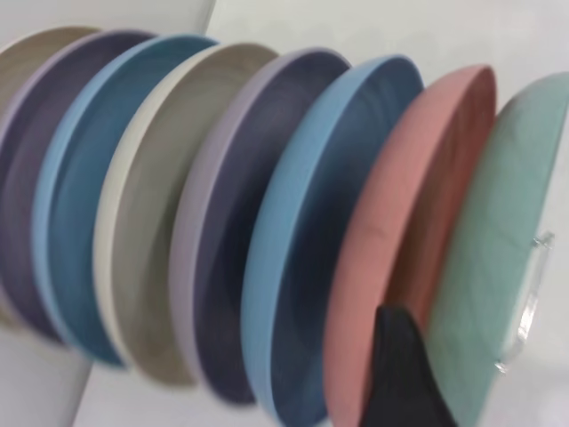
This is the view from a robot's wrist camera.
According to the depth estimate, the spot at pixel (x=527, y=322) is 35.4 centimetres from the camera.
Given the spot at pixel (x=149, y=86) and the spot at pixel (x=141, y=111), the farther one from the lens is the spot at pixel (x=149, y=86).
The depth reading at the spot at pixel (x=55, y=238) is 24.6 centimetres.
